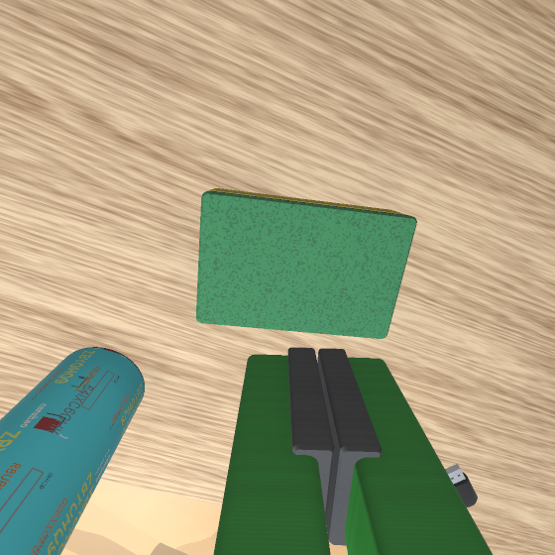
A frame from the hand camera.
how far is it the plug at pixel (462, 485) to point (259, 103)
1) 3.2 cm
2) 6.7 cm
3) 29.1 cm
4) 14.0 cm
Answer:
3)
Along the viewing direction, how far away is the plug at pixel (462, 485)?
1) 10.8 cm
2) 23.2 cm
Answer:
2)
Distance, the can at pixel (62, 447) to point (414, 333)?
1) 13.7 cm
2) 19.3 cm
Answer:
2)
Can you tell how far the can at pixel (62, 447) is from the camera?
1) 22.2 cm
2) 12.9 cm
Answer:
2)
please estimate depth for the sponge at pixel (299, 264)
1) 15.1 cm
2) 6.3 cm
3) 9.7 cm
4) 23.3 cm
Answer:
1)
